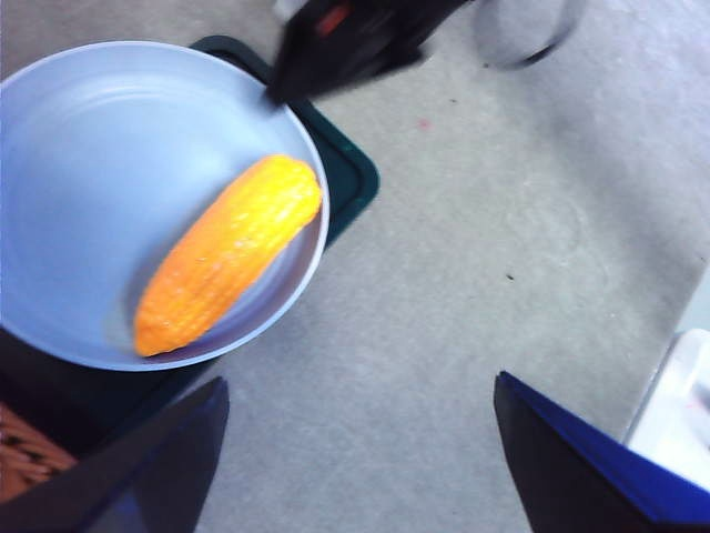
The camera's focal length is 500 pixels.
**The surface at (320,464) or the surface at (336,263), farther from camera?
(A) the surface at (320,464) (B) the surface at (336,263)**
(B)

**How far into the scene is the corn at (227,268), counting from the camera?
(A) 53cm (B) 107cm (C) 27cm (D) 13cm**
(C)

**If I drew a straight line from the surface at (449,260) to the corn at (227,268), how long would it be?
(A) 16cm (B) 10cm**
(A)

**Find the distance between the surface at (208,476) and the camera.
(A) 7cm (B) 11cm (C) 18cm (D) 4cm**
(B)

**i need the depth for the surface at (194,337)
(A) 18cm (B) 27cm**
(B)

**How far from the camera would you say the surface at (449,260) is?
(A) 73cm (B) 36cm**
(B)

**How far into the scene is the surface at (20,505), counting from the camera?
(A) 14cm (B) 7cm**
(B)

